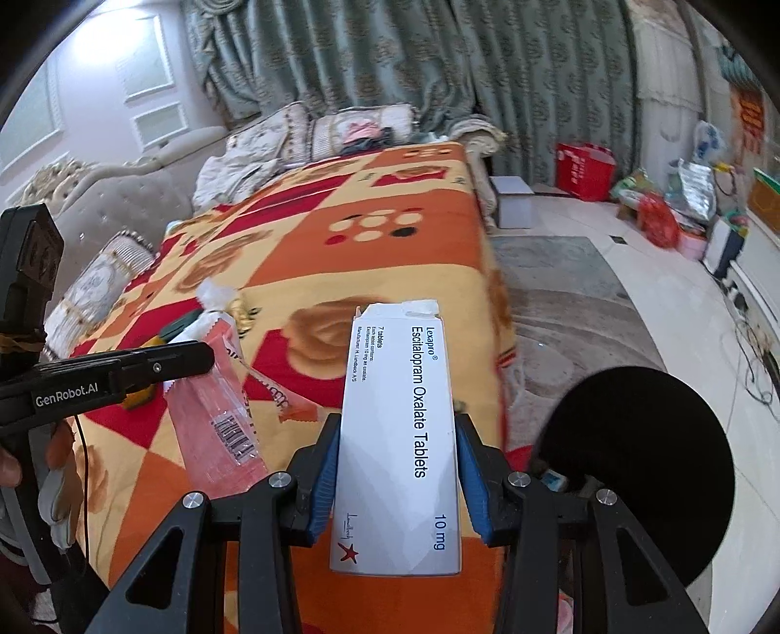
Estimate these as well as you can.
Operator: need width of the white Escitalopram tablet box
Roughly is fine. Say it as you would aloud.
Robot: Forty-three millimetres
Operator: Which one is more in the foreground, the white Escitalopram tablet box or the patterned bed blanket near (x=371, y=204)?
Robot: The white Escitalopram tablet box
